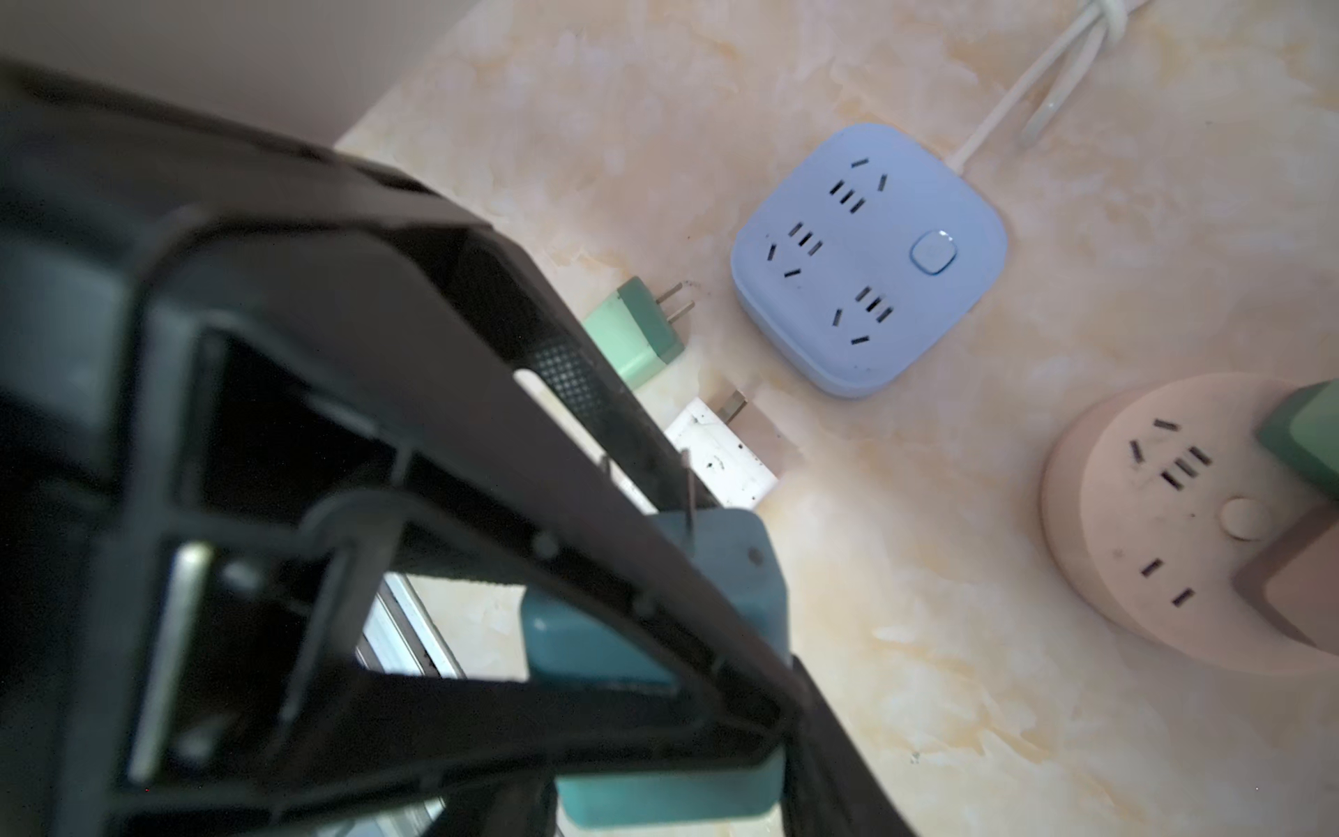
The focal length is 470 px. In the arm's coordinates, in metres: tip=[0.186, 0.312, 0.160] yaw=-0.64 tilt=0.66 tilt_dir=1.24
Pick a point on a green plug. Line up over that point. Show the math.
Green plug: pixel (630, 326)
Where the gripper would land: (730, 575)
Error right in the picture: about -0.043 m
Error up in the picture: about 0.115 m
Picture right, in the arm's axes = (cos(yaw), sin(yaw)) = (cos(-0.64), sin(-0.64)) = (0.802, -0.597)
Picture up, in the arm's axes = (-sin(yaw), cos(yaw)) = (0.597, 0.802)
Move = error right * picture right + error up * picture up = -0.043 * (0.802, -0.597) + 0.115 * (0.597, 0.802) = (0.034, 0.118) m
Goal = tip + move = (0.186, 0.312) + (0.034, 0.118) = (0.220, 0.430) m
Length of the move = sqrt(0.034^2 + 0.118^2) = 0.123 m
Lined up before moving (within 0.02 m)? 0.123 >= 0.02, so no
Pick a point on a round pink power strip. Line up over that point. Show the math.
Round pink power strip: pixel (1169, 495)
Where the gripper would land: (730, 575)
Error right in the picture: about 0.167 m
Error up in the picture: about 0.036 m
Picture right, in the arm's axes = (cos(yaw), sin(yaw)) = (cos(-0.64), sin(-0.64)) = (0.802, -0.597)
Picture up, in the arm's axes = (-sin(yaw), cos(yaw)) = (0.597, 0.802)
Move = error right * picture right + error up * picture up = 0.167 * (0.802, -0.597) + 0.036 * (0.597, 0.802) = (0.155, -0.071) m
Goal = tip + move = (0.186, 0.312) + (0.155, -0.071) = (0.341, 0.241) m
Length of the move = sqrt(0.155^2 + (-0.071)^2) = 0.170 m
Lined up before moving (within 0.02 m)? 0.170 >= 0.02, so no
